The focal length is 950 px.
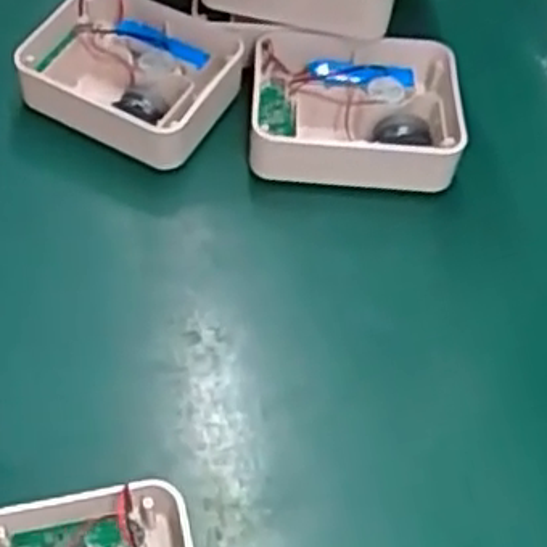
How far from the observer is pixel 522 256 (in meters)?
0.588

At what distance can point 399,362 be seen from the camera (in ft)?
1.772

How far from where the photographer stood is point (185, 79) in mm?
584

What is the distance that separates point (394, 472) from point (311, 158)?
0.610 ft

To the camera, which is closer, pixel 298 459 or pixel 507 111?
pixel 298 459

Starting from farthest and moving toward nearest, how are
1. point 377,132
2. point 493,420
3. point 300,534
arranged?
point 377,132
point 493,420
point 300,534

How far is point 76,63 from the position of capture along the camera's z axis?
607 mm

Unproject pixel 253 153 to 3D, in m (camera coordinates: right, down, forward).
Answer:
(-0.013, -0.075, 0.591)

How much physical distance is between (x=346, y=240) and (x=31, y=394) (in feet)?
0.675

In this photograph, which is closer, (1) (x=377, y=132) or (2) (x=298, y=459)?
(2) (x=298, y=459)

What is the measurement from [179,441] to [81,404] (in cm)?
6.6

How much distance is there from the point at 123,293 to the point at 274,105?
0.159m

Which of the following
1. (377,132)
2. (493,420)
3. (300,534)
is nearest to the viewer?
(300,534)

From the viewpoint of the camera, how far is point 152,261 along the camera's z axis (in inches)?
22.79

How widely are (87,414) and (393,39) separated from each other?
0.308m

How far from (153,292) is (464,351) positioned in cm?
17.8

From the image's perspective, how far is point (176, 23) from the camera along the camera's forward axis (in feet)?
2.055

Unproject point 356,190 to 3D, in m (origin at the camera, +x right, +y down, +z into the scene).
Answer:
(0.051, -0.052, 0.600)

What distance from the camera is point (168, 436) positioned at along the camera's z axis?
0.506 metres

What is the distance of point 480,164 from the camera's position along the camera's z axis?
616 millimetres

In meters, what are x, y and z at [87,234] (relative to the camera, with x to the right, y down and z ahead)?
(-0.120, -0.025, 0.606)

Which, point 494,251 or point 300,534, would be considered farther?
point 494,251

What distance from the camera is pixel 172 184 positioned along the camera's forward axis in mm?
599
